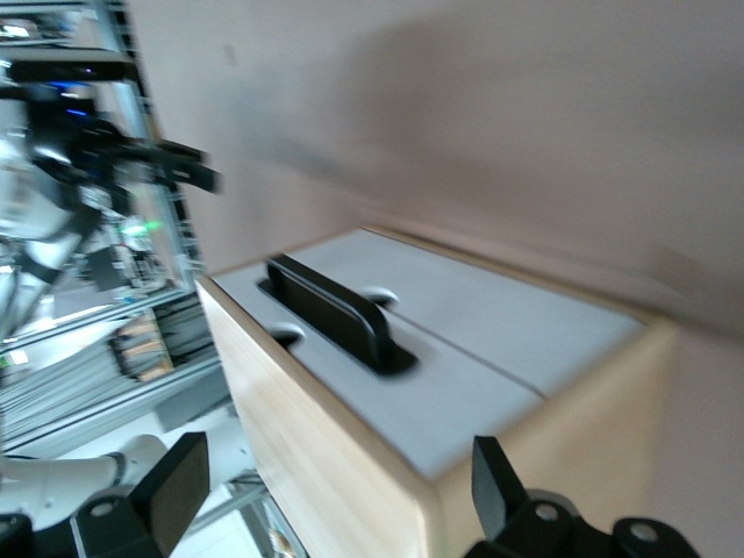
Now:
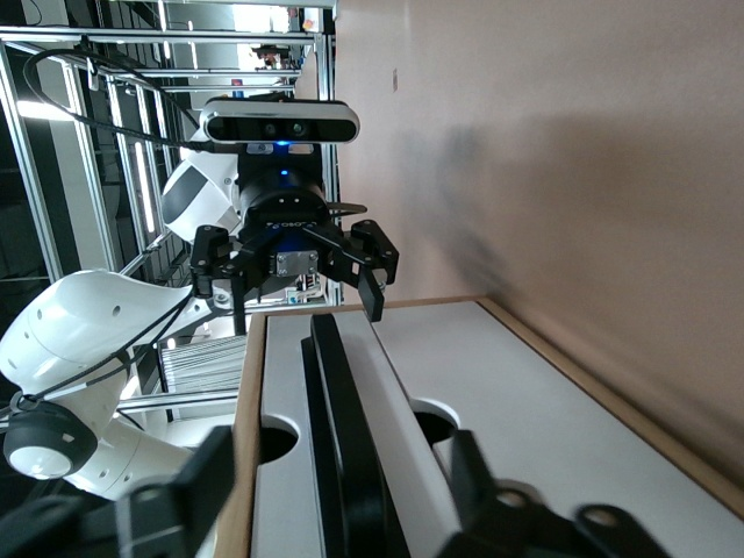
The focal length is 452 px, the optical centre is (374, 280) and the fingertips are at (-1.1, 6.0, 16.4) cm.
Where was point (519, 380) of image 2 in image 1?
[417, 265]
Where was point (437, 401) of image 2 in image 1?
[376, 288]
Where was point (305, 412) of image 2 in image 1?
[295, 318]
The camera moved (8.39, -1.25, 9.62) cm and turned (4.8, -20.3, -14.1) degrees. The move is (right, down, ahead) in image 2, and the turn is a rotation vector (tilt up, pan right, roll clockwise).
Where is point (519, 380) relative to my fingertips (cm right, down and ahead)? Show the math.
Match in image 1: (417, 265)
Lens distortion: small
Without the rotation = (417, 265) rotated by (-4.8, 20.3, 14.1) degrees = (588, 337)
Shift in x = 588 − 519 = 69 px
Pixels from centre = 588 − 374 = 214 px
Depth = (focal length × move right − pixels from centre × move ahead) / shift = (452 × 8.39 − 214 × 9.62) / 69 = (3792.28 − 2058.68) / 69 = 1733.6 / 69 = 25.1 cm
Right of the camera = (x − centre x) × depth / focal length = (519 − 374) × 25.1 / 452 = 8.1 cm
Down from the camera = (y − centre y) × depth / focal length = (380 − 280) × 25.1 / 452 = 5.6 cm
From the fingertips = (right, down, depth) − fingertips = (8.1, 5.6, 25.1) − (-1.1, 6.0, 16.4) = (9.2, -0.4, 8.7) cm
Between the fingers? no
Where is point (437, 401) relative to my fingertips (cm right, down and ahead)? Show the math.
Match in image 1: (376, 288)
Lens distortion: small
Without the rotation = (376, 288) rotated by (-4.8, 20.3, 14.1) degrees = (535, 349)
Shift in x = 535 − 437 = 98 px
Pixels from centre = 535 − 374 = 161 px
Depth = (focal length × move right − pixels from centre × move ahead) / shift = (452 × 8.39 − 161 × 9.62) / 98 = (3792.28 − 1548.82) / 98 = 2243.46 / 98 = 22.9 cm
Right of the camera = (x − centre x) × depth / focal length = (437 − 374) × 22.9 / 452 = 3.2 cm
Down from the camera = (y − centre y) × depth / focal length = (401 − 280) × 22.9 / 452 = 6.1 cm
From the fingertips = (right, down, depth) − fingertips = (3.2, 6.1, 22.9) − (-1.1, 6.0, 16.4) = (4.3, 0.1, 6.5) cm
Between the fingers? no
